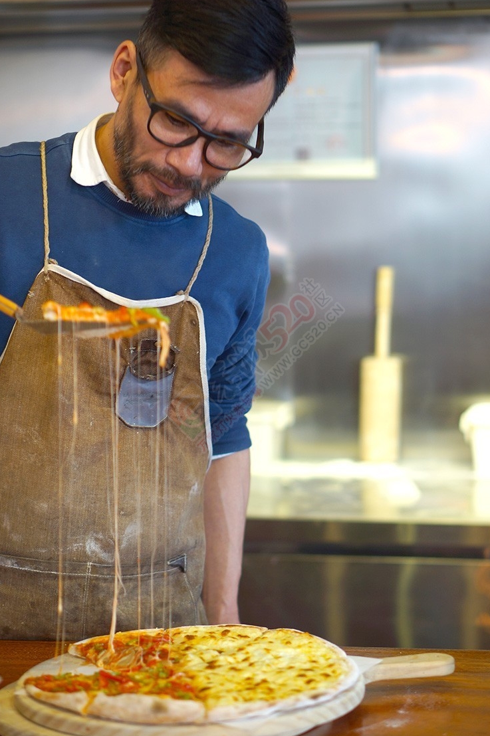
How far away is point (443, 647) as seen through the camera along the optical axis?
7.44 feet

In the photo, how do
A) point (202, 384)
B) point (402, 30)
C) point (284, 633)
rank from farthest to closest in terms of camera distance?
point (402, 30) > point (202, 384) > point (284, 633)

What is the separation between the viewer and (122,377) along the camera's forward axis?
4.86 ft

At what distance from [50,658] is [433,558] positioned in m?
1.27

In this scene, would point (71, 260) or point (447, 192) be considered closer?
point (71, 260)

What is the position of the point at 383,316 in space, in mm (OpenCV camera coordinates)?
(433, -161, 2781)

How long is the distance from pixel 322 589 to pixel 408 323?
953 mm

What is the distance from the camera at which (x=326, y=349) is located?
2.86m

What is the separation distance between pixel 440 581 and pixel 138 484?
1108mm

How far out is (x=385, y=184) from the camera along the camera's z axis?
2.81m

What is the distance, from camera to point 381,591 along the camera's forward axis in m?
2.29

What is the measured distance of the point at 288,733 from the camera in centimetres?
104

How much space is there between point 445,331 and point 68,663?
1.92 meters

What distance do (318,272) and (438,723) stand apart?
1.94 meters

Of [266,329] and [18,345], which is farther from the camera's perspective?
[266,329]

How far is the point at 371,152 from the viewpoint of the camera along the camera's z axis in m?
2.78

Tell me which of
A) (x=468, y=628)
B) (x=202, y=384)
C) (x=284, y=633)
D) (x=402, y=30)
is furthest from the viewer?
(x=402, y=30)

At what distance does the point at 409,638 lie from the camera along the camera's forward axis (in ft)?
7.49

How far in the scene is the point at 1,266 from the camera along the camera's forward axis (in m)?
1.44

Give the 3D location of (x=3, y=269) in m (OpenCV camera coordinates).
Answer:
(-0.39, -0.16, 1.44)

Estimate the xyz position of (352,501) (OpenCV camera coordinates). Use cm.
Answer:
(29, 36, 242)

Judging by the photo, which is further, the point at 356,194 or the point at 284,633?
the point at 356,194

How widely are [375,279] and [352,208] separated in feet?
0.78
